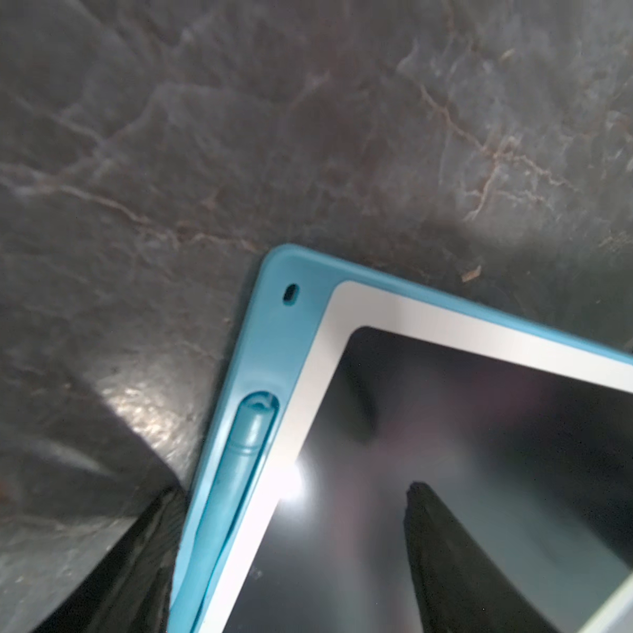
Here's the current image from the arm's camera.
**Question:** To reach the white-framed tablet, how far do I go left or right, up or down, forward or back?
**Answer:** 24 millimetres to the right; 49 millimetres up; 14 millimetres forward

